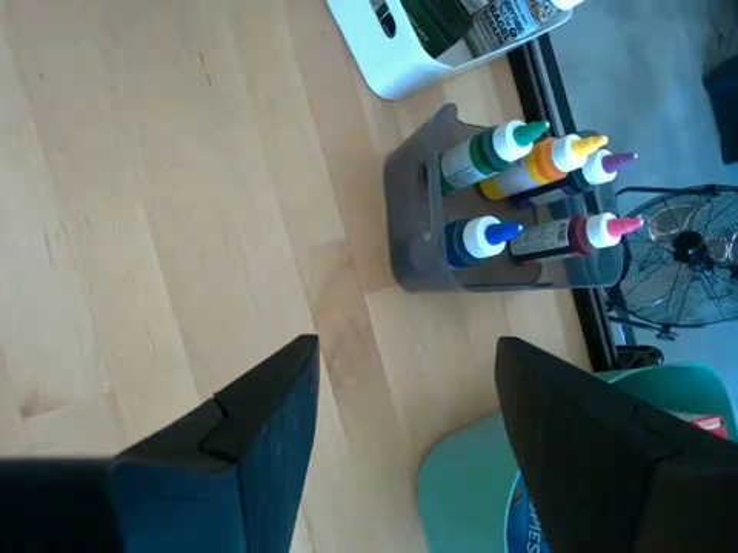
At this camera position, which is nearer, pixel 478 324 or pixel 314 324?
pixel 314 324

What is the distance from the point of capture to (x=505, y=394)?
0.10 metres

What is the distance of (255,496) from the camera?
0.07 m

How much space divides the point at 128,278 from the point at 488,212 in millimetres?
316

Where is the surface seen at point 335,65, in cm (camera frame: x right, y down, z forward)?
(-2.7, -17.5, 41.2)

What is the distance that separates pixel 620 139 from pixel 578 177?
184.3 centimetres

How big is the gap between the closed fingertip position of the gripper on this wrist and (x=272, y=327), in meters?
0.27

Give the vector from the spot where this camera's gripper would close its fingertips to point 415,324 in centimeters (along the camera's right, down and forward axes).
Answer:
(3.0, 2.3, 31.4)

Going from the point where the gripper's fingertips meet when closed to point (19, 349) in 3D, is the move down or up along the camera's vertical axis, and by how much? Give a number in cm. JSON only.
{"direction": "down", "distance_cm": 2.4}

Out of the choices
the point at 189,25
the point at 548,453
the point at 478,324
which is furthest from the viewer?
the point at 478,324

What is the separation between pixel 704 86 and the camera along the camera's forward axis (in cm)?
239.5

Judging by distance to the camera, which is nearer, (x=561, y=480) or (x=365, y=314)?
(x=561, y=480)

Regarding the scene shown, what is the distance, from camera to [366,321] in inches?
15.76

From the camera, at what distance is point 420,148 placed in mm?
368

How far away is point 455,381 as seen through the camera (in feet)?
1.44

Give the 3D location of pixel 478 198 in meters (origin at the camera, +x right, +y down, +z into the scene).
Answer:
(0.104, -0.073, 0.472)

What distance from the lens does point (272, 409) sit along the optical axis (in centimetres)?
7.2

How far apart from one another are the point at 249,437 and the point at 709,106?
2973 mm

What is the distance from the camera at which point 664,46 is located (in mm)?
2259

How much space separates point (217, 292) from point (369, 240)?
0.13 meters

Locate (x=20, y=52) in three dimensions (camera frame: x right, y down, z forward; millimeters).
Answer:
(-213, -137, 301)

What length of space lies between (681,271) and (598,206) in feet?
4.42

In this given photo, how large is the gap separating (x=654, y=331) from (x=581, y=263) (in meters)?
1.29

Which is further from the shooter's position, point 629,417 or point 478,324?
point 478,324

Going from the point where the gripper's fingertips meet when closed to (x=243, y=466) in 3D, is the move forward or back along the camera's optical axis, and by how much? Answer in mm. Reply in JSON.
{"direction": "back", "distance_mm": 49}

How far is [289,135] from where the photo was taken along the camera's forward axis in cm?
38.5

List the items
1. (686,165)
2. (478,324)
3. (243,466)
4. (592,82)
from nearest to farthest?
1. (243,466)
2. (478,324)
3. (592,82)
4. (686,165)
